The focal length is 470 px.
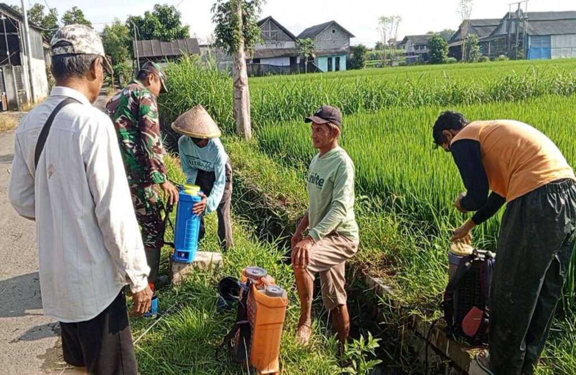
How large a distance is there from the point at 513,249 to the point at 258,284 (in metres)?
1.36

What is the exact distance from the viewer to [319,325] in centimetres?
354

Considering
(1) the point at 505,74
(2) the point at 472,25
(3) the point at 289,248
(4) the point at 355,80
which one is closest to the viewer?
(3) the point at 289,248

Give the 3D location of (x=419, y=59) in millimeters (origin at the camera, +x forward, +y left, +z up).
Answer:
(53531, -15059, 14673)

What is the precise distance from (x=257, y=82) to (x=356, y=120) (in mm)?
9594

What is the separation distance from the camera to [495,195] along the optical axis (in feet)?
9.11

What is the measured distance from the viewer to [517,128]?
2.53 meters

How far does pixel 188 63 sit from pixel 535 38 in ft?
159

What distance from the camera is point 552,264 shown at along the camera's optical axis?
243 centimetres

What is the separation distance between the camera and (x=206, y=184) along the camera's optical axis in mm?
4051

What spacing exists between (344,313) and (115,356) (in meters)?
1.76

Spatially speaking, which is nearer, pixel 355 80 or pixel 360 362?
pixel 360 362

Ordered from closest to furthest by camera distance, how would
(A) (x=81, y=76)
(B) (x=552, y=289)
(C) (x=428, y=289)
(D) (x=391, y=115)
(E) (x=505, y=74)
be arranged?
(A) (x=81, y=76)
(B) (x=552, y=289)
(C) (x=428, y=289)
(D) (x=391, y=115)
(E) (x=505, y=74)

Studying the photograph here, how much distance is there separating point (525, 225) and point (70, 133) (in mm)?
2141

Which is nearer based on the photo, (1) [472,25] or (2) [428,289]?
(2) [428,289]

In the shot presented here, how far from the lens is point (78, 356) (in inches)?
78.5

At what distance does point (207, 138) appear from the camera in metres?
3.83

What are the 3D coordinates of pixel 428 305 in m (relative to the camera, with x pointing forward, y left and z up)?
(3.21, -0.96, -0.81)

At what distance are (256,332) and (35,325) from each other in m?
1.88

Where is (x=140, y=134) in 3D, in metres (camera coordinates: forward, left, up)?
(3.25, 1.03, 0.37)

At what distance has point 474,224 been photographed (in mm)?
2830

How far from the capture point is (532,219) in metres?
2.35
